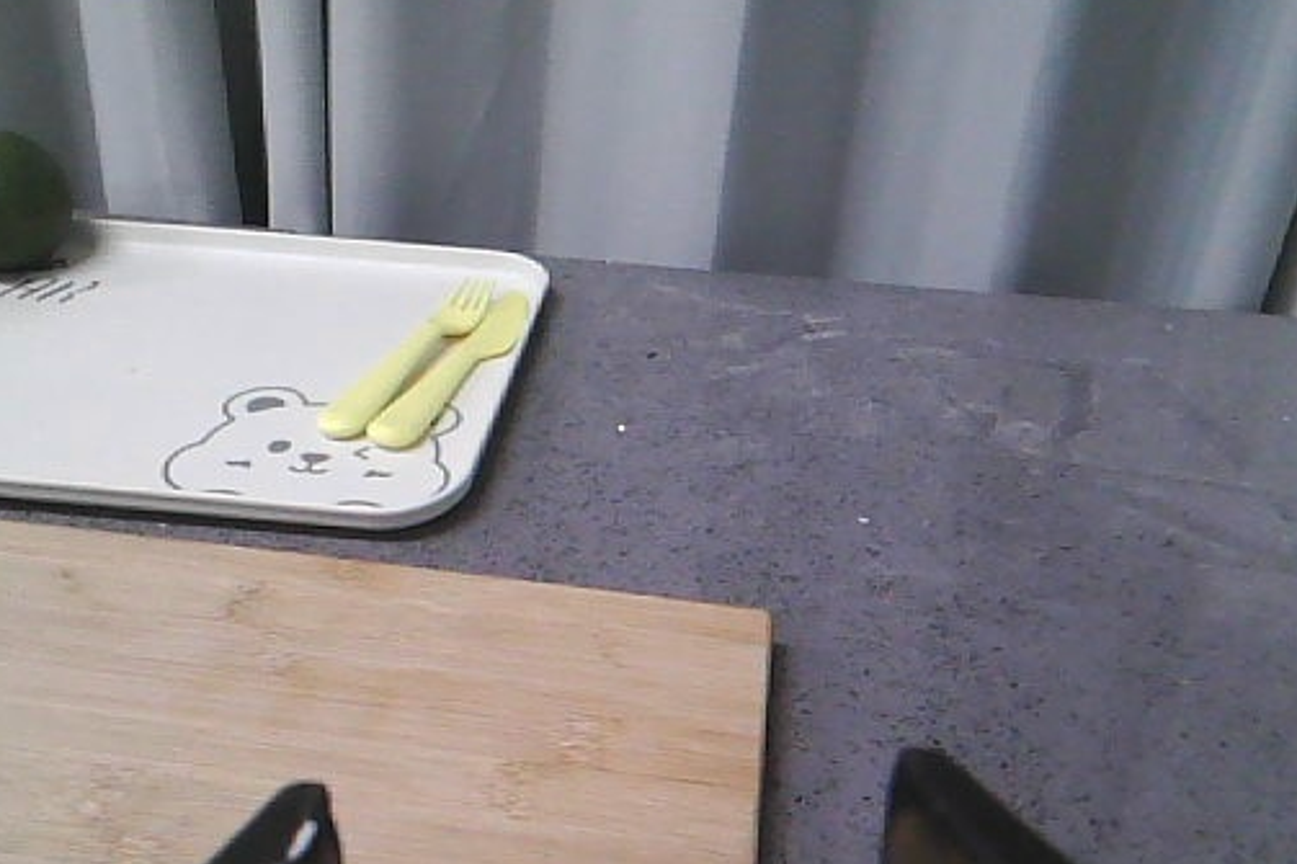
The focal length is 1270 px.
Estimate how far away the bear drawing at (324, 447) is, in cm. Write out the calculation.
True size: about 10.0 cm
Endpoints: (205, 436), (438, 459)
Size in the image = sqrt((438 - 205)^2 + (459 - 436)^2) = 234 px
Distance from the camera = focal length * true size / size in the image = 1270 * 10.0 / 234 = 54.3 cm
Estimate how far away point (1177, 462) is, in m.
0.547
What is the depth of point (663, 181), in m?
0.720
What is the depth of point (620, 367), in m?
0.609
